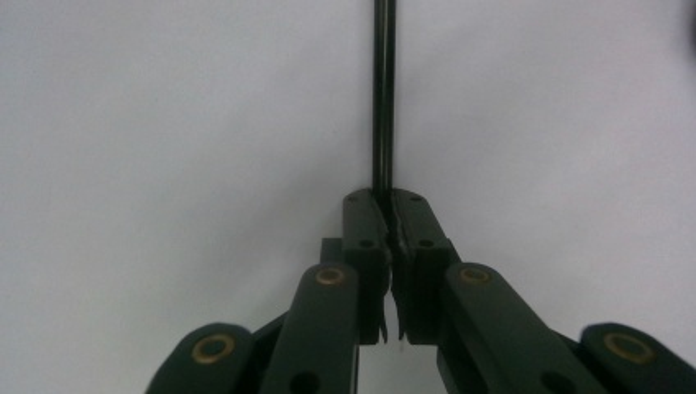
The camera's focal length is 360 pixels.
**What's the distance from my viewpoint to point <447, 187>?**
11.0 centimetres

**I want to know how far point <442, 102> is from the camera.**
10.5 centimetres

**Give me the depth of point <148, 225>.**
10.2 centimetres

**So how far is point <616, 74> from point <36, 297>?**
18.6 centimetres

**How far away does point <616, 74> sit from the point where this was shot?**
10.9 centimetres

**Need depth of point <358, 151> from the camera.**
10.5 centimetres

**What depth would a depth sensor at the camera report for point <110, 243>?**
10.2 centimetres

